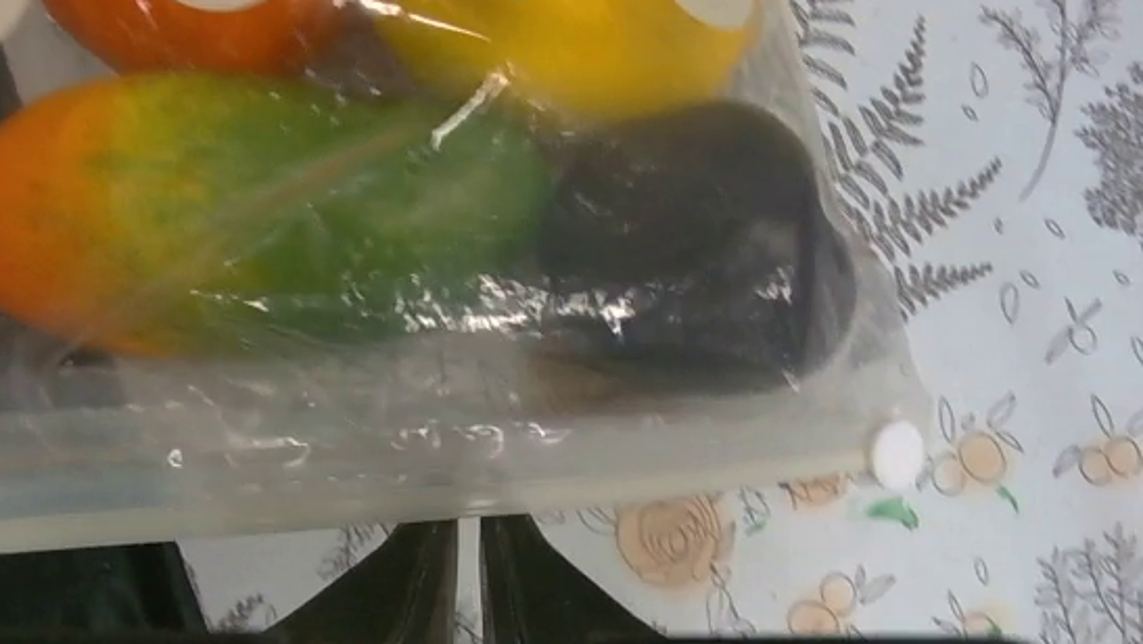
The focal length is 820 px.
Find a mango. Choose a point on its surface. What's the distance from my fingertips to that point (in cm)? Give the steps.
Where the fingertips would meet: pixel (467, 497), depth ~ 14.9 cm
Mango: pixel (155, 214), depth ~ 14.5 cm
Forward = object depth - fingertip depth = 14.5 - 14.9 = -0.4 cm
Right of the fingertips ~ -5.5 cm
Down from the fingertips ~ -5.0 cm
Total distance = sqrt(forward**2 + right**2 + down**2) = sqrt((-0.4)**2 + (-5.5)**2 + (-5.0)**2) = 7.4 cm
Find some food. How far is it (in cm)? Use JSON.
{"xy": [596, 47], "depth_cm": 13.6}
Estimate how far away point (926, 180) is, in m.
0.21
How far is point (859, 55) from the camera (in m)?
0.22
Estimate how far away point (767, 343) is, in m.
0.15
